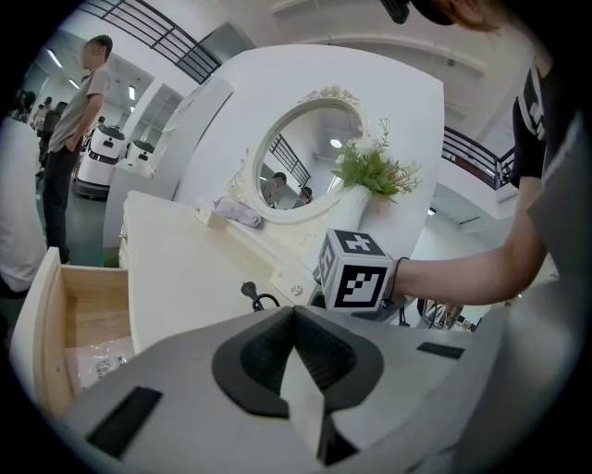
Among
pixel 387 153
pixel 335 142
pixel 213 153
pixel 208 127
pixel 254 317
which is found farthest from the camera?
pixel 208 127

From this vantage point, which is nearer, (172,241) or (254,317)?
(254,317)

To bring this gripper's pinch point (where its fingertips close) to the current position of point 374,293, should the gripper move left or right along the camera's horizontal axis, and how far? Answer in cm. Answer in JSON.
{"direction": "right", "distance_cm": 8.0}

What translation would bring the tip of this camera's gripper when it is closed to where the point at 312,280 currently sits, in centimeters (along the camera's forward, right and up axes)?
(20.1, 3.4, -5.3)

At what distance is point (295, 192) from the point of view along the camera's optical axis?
1.770ft

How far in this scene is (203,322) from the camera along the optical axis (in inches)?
6.34

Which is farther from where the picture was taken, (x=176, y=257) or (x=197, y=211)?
(x=197, y=211)

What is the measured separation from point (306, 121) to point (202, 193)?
78.5cm

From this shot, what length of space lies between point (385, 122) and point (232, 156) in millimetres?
802

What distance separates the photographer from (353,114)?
43.8cm

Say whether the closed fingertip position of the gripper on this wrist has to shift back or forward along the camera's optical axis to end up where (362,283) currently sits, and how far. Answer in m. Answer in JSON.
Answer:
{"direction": "forward", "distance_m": 0.021}

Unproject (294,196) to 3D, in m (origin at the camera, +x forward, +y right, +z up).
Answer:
(0.534, 0.003, 0.146)

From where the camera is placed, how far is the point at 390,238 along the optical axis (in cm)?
38.8

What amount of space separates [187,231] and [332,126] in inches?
28.27

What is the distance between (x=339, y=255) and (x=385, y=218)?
37.4 cm

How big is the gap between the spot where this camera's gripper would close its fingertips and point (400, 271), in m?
0.148

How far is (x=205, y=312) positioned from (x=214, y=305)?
24 mm

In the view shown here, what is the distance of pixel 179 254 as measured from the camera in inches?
10.90

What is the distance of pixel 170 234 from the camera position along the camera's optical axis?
32.6 cm

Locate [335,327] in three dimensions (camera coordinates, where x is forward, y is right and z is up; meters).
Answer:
(0.069, 0.024, -0.054)

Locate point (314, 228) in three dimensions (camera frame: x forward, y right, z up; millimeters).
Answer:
(449, 68, 19)

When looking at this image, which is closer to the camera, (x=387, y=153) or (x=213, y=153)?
(x=387, y=153)

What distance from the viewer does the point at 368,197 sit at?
0.301 meters

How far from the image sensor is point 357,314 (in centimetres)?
14.6

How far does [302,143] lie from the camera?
22.49 inches

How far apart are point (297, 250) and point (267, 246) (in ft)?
0.394

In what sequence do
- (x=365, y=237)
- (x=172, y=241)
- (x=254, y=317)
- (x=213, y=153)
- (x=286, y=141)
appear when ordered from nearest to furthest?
(x=254, y=317), (x=365, y=237), (x=172, y=241), (x=286, y=141), (x=213, y=153)
